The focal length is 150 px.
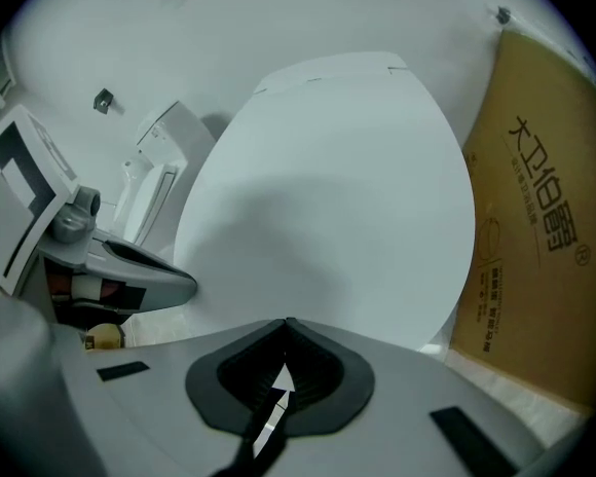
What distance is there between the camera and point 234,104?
602mm

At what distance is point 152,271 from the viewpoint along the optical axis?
0.087 m

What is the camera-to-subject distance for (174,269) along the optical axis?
116 mm

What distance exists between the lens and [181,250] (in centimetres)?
17.5

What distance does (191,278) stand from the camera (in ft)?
0.411

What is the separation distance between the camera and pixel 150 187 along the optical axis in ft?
1.629

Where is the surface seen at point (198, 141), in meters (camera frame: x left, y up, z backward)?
(0.460, 0.466, -0.586)

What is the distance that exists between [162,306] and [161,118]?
764 millimetres

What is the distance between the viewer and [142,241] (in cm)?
47.3

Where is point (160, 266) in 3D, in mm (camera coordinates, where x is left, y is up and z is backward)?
(124, -25, -110)

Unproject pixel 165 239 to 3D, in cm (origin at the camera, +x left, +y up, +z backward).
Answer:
(61.9, 0.1, -59.0)

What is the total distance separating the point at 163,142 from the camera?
0.494 meters

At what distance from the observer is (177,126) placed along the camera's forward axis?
0.474 m
